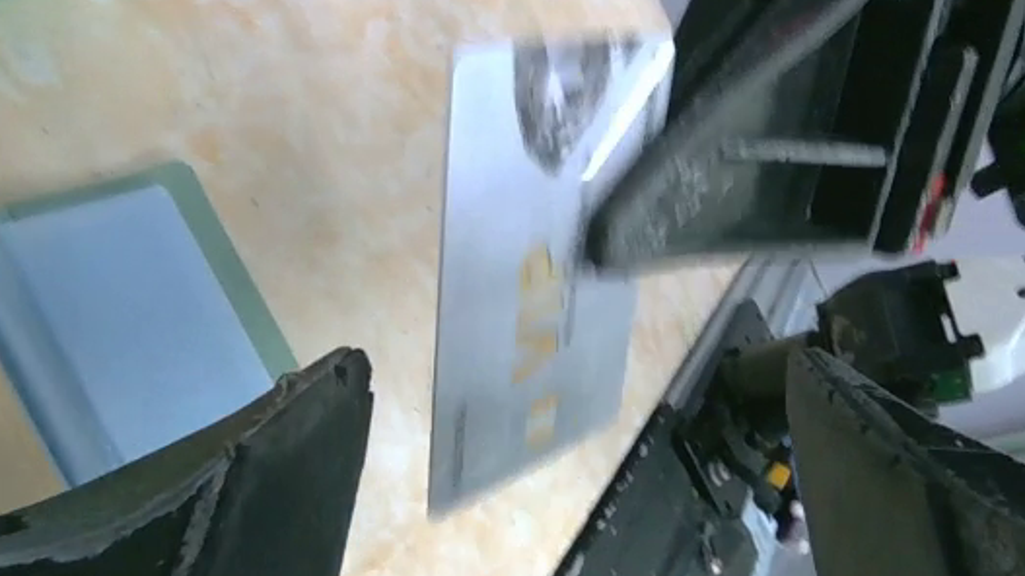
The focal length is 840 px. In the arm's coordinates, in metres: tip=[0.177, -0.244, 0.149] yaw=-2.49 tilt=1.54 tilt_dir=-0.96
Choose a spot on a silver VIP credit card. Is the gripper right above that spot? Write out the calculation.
Silver VIP credit card: pixel (559, 102)
Where the gripper would land: (531, 385)
Gap right in the picture: about -0.030 m (as if seen from straight overhead; perspective puts the point's pixel right of the landing spot)
Gap up in the picture: about 0.029 m
Picture right, in the arm's axes = (cos(yaw), sin(yaw)) = (cos(-2.49), sin(-2.49)) = (-0.795, -0.606)
Picture up, in the arm's axes = (-sin(yaw), cos(yaw)) = (0.606, -0.795)
Move = gap right * picture right + gap up * picture up = -0.030 * (-0.795, -0.606) + 0.029 * (0.606, -0.795) = (0.041, -0.005) m
New position = tip + move = (0.177, -0.244) + (0.041, -0.005) = (0.218, -0.249) m
Length of the move = sqrt(0.041^2 + (-0.005)^2) = 0.041 m
Lined up (within 0.02 m)? 0.041 >= 0.02, so no
